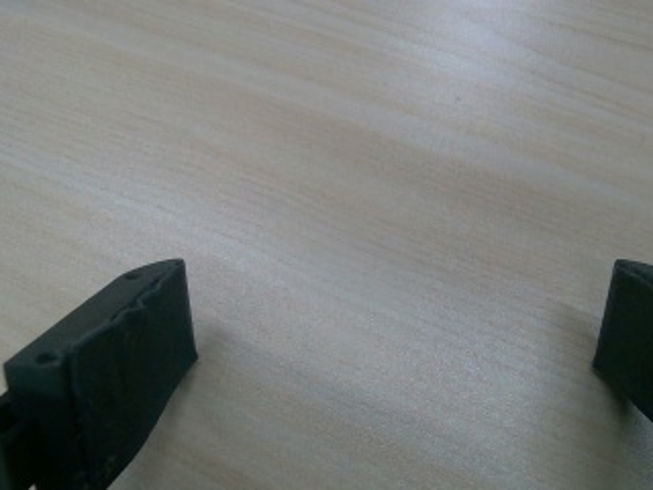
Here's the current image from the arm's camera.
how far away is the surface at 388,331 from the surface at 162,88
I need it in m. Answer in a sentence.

The distance from the surface at 162,88 to the surface at 388,331 is 0.111 meters.

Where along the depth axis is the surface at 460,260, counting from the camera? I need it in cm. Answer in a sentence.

The range from the camera to the surface at 460,260 is 12.2 centimeters.

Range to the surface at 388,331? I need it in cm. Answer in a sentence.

The estimated depth of the surface at 388,331 from the camera is 11.4 centimeters.

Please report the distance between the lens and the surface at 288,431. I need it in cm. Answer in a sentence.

The surface at 288,431 lies at roughly 10.3 centimeters from the camera.

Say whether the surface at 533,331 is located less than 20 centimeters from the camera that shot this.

yep

